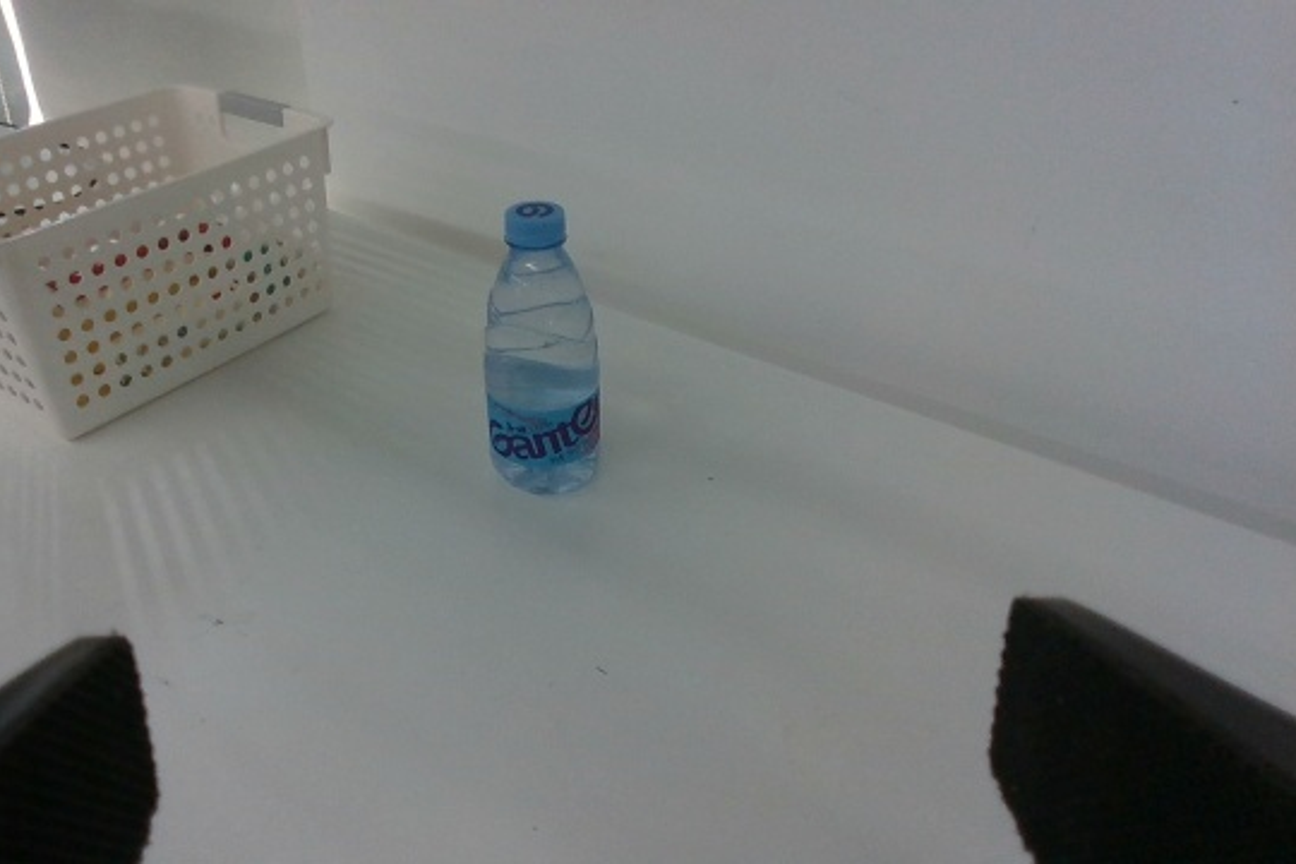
the bottle near (541, 327) width (m): 0.061
sensor-to-basket near (104, 238) distance (m): 0.661
real length of the bottle near (541, 327) (m): 0.168
